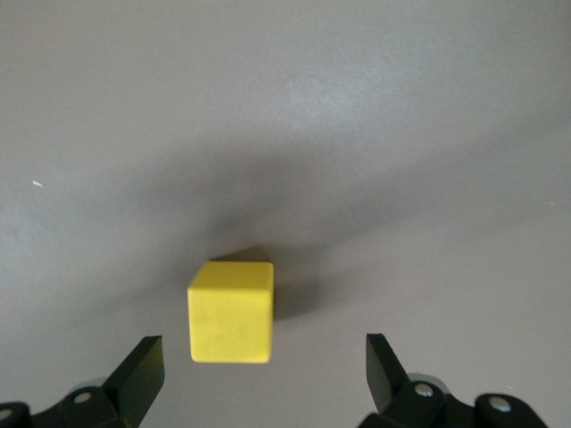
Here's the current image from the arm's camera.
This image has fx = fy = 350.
I'd like to know the width of the block.
Options: 5 cm | 3 cm
Answer:
5 cm
Checking: how far is the block from my camera right now?
Options: 21 cm | 13 cm
Answer:
21 cm
